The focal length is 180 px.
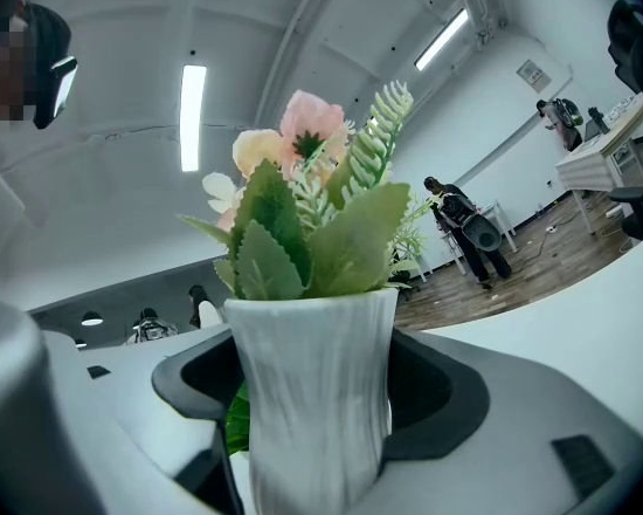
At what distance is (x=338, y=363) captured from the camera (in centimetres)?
7.4

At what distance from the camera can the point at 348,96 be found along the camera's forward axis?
2.402 m

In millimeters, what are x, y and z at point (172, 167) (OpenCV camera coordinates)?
(-2461, -1440, 2134)

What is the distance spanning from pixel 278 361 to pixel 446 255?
4.408 metres

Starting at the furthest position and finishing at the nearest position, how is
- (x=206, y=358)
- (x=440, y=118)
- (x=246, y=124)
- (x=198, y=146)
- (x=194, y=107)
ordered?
(x=440, y=118) → (x=246, y=124) → (x=198, y=146) → (x=194, y=107) → (x=206, y=358)

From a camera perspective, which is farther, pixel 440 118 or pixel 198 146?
pixel 440 118

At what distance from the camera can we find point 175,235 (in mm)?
2631

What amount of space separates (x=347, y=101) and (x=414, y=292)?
3872mm

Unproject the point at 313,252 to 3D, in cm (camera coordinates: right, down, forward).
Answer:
(-0.3, -0.2, 7.6)

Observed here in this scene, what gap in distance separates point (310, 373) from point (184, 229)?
3.719 meters

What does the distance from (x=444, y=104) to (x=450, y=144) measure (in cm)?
86.5

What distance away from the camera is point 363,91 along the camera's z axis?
2378mm

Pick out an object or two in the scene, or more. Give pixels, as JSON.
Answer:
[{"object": "white ribbed vase", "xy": [313, 417]}]

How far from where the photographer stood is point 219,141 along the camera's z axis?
87.32 inches

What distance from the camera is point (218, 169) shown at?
2732 mm

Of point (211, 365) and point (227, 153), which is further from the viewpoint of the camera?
point (227, 153)

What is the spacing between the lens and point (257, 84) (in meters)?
1.684

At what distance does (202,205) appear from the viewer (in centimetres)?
297.4
